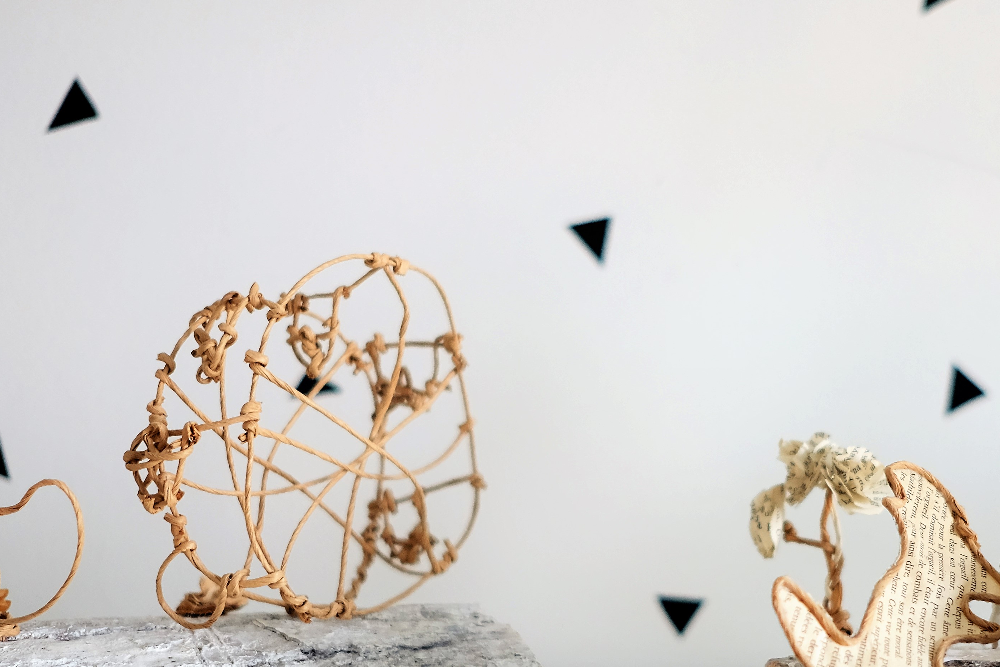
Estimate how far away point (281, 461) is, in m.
0.61
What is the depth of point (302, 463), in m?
0.61
